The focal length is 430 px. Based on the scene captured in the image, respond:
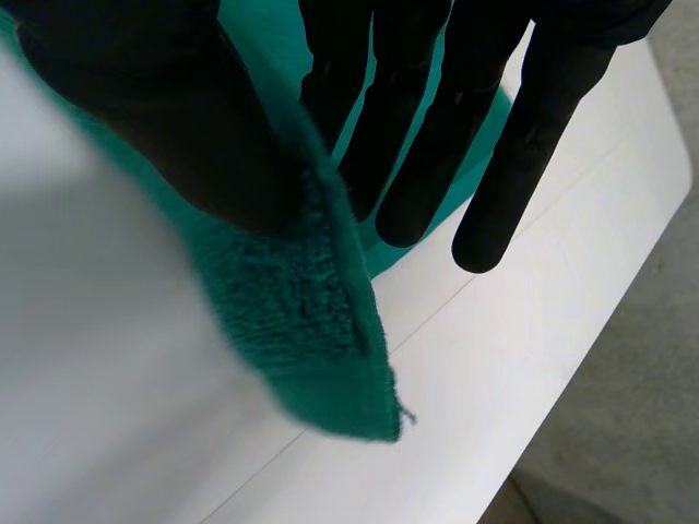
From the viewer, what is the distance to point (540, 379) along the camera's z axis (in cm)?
32.9

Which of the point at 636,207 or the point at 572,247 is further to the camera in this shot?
the point at 636,207

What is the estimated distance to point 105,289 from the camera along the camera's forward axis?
17.5 cm

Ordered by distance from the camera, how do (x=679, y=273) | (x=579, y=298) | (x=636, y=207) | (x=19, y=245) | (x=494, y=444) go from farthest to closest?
(x=679, y=273) → (x=636, y=207) → (x=579, y=298) → (x=494, y=444) → (x=19, y=245)

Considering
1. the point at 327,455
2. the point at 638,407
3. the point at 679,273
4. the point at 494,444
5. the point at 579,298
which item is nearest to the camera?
the point at 327,455

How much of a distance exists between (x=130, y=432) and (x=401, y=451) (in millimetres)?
146

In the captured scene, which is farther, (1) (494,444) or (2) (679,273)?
(2) (679,273)

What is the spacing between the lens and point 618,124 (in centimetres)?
48.3

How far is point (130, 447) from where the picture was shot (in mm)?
173

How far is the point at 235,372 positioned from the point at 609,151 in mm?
456

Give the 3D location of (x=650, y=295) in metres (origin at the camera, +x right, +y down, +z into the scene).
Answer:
(0.536, 0.065, 0.749)

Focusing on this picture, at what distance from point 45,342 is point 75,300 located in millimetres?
18

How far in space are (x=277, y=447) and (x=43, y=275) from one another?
0.414 ft

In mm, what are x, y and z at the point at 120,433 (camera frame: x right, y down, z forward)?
(-90, 71, 171)

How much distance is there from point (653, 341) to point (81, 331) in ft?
3.009

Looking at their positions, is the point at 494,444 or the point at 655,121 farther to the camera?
the point at 655,121

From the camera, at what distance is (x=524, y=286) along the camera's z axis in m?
0.332

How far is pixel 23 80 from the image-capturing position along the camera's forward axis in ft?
0.552

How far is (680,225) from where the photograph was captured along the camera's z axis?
2.182 ft

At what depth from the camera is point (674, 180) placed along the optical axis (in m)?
0.567

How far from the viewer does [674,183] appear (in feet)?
1.857

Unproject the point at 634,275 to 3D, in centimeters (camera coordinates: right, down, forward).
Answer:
(30.4, 1.8, 45.0)

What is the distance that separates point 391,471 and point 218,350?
0.123 meters
